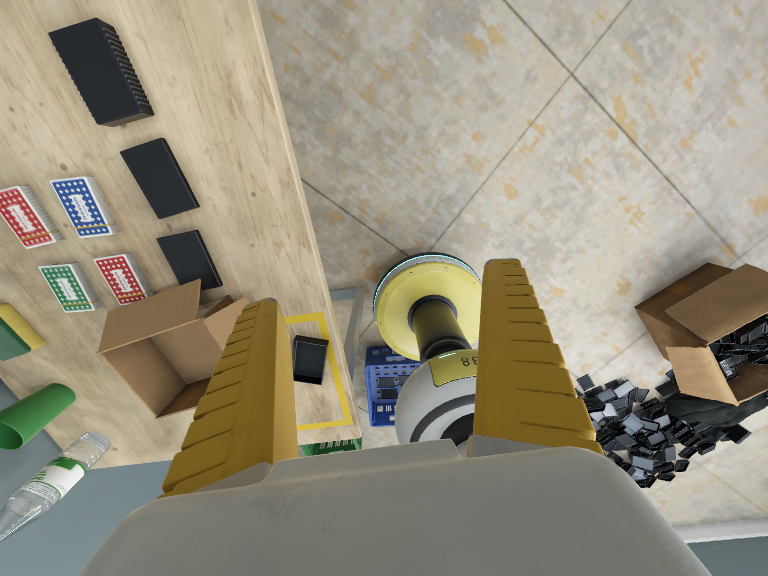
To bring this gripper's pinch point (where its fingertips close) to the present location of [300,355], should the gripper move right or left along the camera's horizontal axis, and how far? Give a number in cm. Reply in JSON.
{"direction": "left", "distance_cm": 16.3}

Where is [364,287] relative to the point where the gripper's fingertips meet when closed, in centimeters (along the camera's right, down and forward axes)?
(-9.3, -0.9, 116.4)

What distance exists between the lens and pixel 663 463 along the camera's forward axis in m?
1.790

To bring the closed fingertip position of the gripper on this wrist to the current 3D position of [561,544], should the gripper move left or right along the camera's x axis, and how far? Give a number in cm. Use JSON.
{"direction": "right", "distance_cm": 2.2}

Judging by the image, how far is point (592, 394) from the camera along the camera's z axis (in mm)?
1593

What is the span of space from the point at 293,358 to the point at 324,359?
59mm

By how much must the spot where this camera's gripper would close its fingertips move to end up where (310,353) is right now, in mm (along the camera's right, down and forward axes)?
(-143, 122, 372)

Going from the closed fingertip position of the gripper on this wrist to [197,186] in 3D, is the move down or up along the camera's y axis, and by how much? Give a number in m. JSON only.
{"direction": "up", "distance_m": 0.163}

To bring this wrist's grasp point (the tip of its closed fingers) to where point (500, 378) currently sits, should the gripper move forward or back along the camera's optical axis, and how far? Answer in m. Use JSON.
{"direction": "back", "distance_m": 0.096}

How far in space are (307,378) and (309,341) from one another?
0.094 metres

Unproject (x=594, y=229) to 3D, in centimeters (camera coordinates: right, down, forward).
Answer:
(94.3, -26.2, 123.1)

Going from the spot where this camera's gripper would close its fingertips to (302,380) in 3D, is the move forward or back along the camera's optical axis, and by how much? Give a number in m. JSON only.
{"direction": "forward", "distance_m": 0.378}

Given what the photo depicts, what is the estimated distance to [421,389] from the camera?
1.853 ft

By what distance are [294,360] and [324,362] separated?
6.7 cm

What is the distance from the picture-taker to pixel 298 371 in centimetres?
55.7

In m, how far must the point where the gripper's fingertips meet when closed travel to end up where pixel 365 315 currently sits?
1.233

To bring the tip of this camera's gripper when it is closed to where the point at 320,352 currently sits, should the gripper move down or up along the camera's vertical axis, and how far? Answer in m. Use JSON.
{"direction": "down", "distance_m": 0.120}

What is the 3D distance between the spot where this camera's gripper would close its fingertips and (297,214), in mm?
330

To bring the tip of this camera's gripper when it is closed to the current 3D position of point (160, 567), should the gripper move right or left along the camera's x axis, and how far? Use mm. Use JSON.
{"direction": "left", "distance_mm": 29}

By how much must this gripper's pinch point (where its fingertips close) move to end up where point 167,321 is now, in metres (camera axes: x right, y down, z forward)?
(-0.332, 0.045, 0.255)
